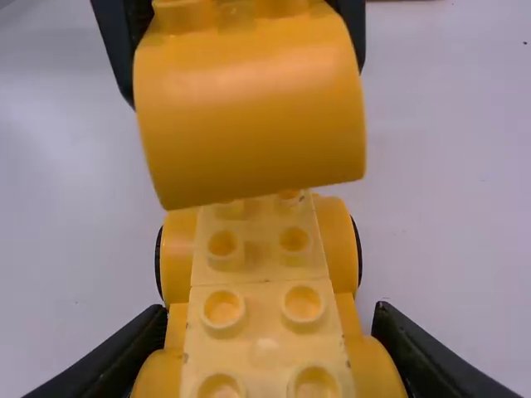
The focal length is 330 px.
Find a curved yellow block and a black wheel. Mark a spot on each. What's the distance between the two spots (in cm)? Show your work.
Curved yellow block: pixel (247, 93), depth: about 4.7 cm
Black wheel: pixel (360, 269), depth: about 10.0 cm
Offset in the image plane: about 4.9 cm
Depth offset = 10.0 - 4.7 = 5.3 cm
Total distance = sqrt(offset in the image plane^2 + depth offset^2) = sqrt(4.9^2 + 5.3^2) = 7.2 cm
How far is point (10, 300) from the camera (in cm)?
11.4
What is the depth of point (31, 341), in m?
0.104
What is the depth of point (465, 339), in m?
0.102
